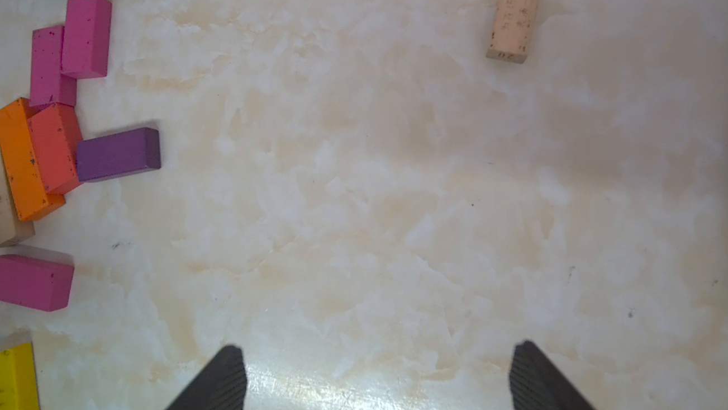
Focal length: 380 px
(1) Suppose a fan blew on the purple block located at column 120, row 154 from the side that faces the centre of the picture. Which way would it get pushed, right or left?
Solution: left
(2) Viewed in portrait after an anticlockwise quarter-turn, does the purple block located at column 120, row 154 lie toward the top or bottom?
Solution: bottom
